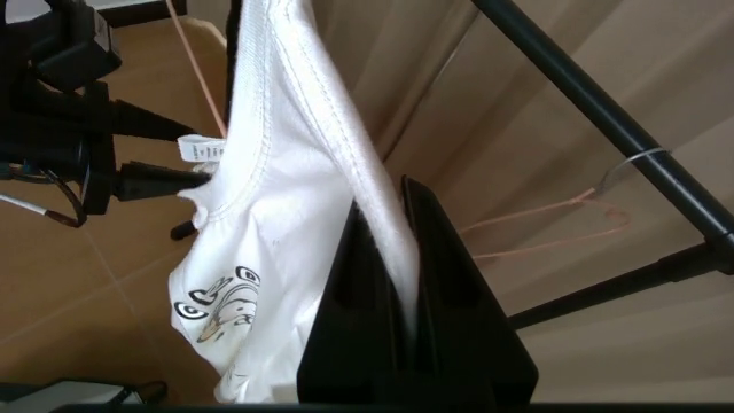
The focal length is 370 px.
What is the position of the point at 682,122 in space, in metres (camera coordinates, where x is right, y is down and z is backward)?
(0.440, -0.119, -0.507)

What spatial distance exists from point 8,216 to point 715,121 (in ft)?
5.491

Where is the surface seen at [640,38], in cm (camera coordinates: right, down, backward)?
(36.8, -22.7, -48.9)

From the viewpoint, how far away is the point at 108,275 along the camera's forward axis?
1.128 meters

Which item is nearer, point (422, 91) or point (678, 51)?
point (678, 51)

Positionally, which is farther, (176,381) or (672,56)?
(176,381)

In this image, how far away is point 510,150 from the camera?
748 millimetres

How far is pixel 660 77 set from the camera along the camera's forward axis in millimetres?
498

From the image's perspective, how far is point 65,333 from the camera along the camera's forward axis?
1022mm

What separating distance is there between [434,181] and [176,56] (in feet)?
3.938

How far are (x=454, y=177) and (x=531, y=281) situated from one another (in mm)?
323

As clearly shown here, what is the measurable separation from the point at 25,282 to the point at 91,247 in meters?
0.178

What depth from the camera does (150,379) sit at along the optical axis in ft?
3.427

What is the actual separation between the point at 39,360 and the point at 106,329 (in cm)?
15.7

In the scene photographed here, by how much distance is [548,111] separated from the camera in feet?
2.113

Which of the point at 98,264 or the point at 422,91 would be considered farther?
the point at 98,264

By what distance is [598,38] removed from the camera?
527 mm

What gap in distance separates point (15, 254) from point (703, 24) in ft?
5.267

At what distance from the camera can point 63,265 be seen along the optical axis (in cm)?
109.5

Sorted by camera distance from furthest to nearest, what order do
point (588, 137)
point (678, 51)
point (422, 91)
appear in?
point (422, 91) > point (588, 137) > point (678, 51)

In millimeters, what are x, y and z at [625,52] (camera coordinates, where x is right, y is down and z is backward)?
(363, -218, -511)

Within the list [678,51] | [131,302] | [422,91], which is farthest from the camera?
[131,302]

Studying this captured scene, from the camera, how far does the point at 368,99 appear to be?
3.217ft
